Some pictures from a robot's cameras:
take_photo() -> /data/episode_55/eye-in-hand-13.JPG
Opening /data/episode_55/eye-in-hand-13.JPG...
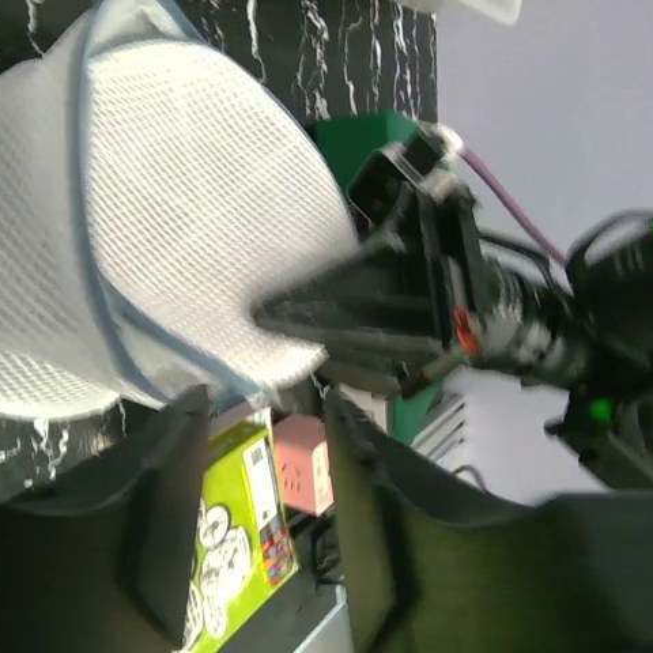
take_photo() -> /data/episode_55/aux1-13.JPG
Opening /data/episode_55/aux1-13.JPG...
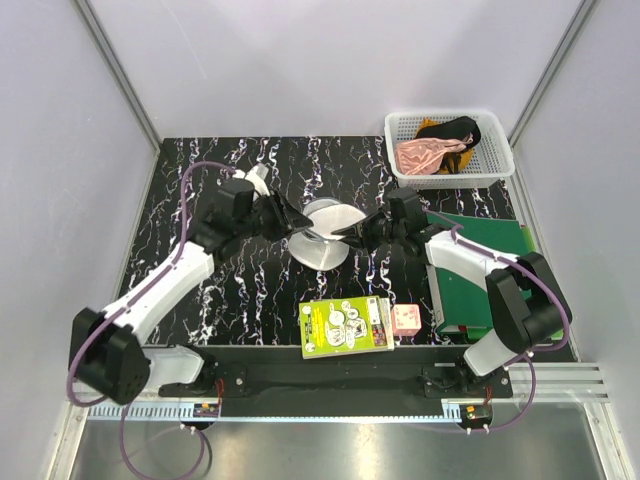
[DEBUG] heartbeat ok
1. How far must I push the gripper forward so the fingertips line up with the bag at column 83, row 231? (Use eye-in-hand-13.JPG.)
around 0.045 m
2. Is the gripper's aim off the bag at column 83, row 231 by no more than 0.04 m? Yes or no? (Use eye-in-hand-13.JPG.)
no
